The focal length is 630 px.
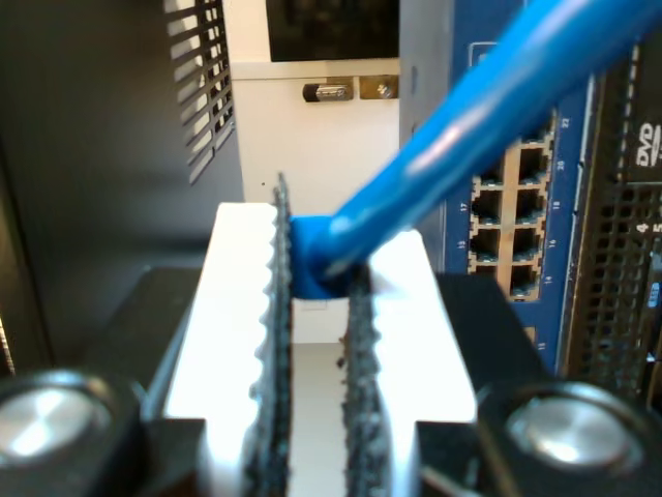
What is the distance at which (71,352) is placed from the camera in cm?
28.0

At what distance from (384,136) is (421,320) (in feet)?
9.627

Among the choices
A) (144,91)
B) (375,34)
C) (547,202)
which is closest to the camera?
(547,202)

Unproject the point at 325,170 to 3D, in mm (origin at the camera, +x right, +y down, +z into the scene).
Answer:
(-62, -351, 2918)

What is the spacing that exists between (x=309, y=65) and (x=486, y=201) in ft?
8.897

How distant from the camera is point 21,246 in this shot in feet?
0.799

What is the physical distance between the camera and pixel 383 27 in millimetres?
2623

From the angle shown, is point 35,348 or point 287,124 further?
point 287,124

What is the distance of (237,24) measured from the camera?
261.7 centimetres

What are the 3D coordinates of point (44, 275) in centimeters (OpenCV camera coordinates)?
(-11.9, 1.2, 25.7)

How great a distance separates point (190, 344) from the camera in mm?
78

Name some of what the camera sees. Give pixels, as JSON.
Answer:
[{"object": "cable", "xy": [486, 104]}]

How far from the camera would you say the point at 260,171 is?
9.476 feet

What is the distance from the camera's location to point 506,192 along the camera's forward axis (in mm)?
235

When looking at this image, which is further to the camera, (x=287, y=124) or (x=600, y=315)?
(x=287, y=124)

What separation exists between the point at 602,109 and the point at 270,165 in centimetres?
273.3

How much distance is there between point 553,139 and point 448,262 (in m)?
0.060

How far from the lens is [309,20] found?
2618 mm
